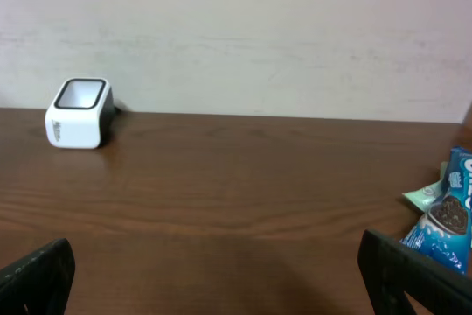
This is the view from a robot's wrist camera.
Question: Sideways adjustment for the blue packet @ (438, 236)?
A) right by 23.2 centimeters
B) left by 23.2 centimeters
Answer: A

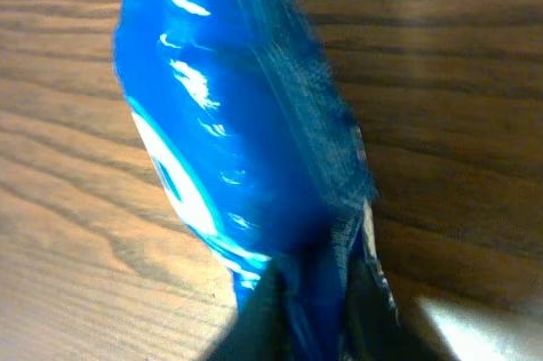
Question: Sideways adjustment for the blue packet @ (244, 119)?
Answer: Left by 1.1 centimeters

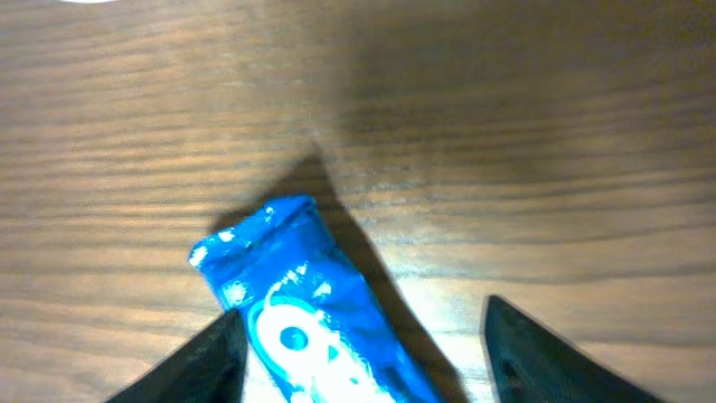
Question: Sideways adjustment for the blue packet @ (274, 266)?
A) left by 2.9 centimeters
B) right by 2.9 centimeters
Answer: A

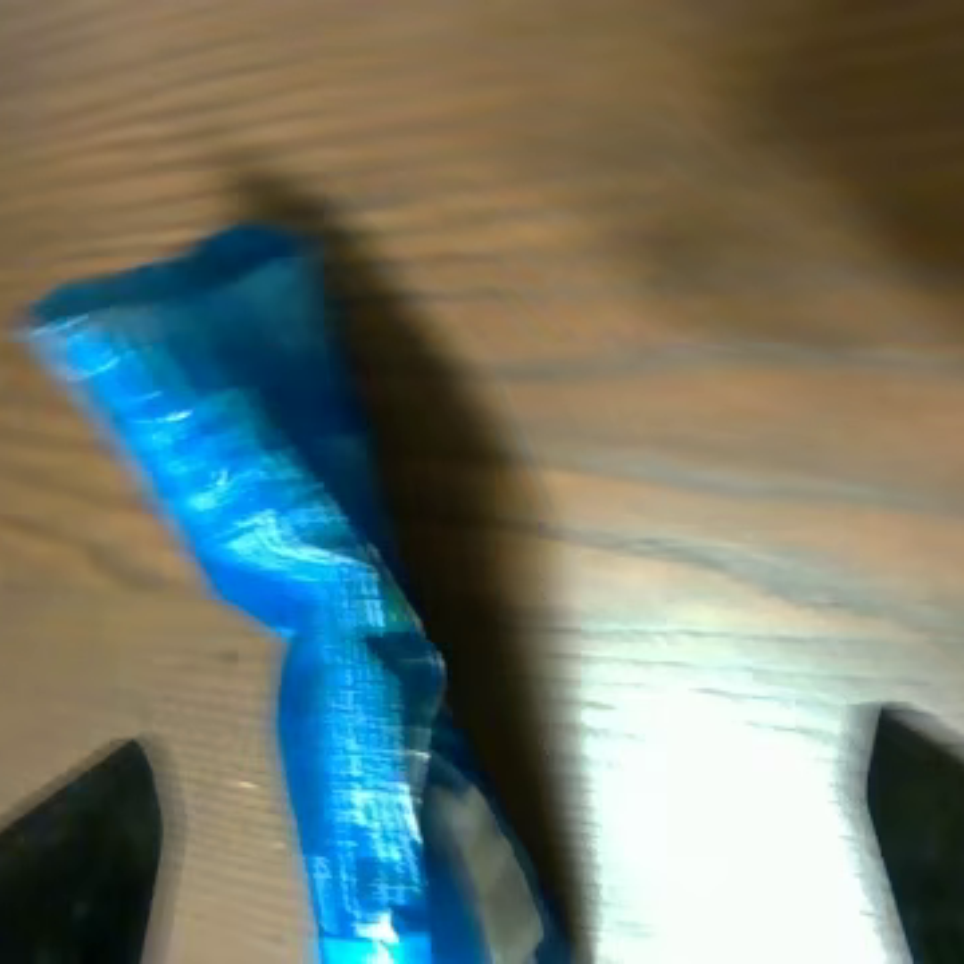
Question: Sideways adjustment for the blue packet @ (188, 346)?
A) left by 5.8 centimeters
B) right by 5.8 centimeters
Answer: A

